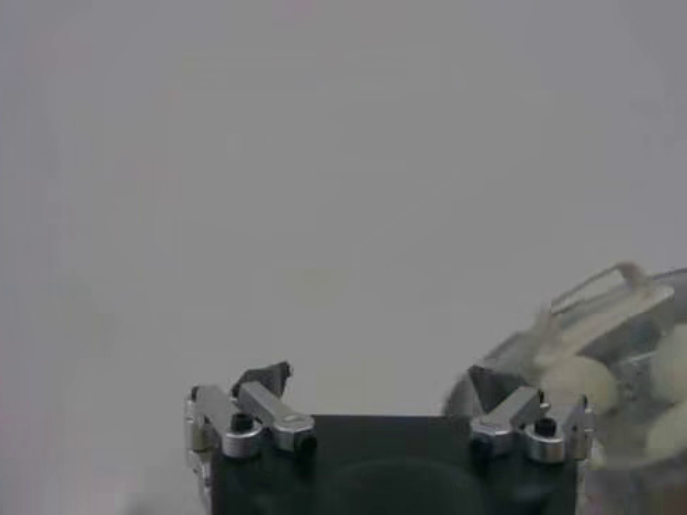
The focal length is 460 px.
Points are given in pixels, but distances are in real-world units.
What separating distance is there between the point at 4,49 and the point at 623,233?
0.94 meters

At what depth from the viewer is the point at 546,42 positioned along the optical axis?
656 mm

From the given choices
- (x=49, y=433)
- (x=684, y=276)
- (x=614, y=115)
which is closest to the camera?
(x=684, y=276)

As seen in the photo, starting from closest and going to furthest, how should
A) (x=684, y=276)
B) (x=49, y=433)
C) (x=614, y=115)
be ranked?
1. (x=684, y=276)
2. (x=614, y=115)
3. (x=49, y=433)

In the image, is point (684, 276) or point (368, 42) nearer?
point (684, 276)

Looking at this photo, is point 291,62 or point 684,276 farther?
point 291,62

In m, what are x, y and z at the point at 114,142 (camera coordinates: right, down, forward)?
(-0.337, -0.170, 0.689)

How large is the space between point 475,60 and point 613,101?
211mm

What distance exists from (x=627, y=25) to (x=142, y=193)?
0.76m

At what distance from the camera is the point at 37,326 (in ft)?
2.31

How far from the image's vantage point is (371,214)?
690 mm

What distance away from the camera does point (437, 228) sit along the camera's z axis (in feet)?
2.25

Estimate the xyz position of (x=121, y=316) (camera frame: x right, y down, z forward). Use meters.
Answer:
(-0.332, 0.089, 0.700)

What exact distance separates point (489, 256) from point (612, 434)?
0.35 m

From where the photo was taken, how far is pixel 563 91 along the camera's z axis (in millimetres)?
656

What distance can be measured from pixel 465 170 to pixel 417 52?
0.18 meters

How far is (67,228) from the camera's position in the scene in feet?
2.29

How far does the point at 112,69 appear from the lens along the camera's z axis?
2.241 ft

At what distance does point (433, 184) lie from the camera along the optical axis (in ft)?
2.22

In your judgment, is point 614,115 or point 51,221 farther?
point 51,221

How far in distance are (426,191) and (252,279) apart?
290 millimetres

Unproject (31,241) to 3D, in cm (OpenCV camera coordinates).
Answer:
(-46.4, -2.4, 70.1)

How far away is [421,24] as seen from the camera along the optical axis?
2.191ft
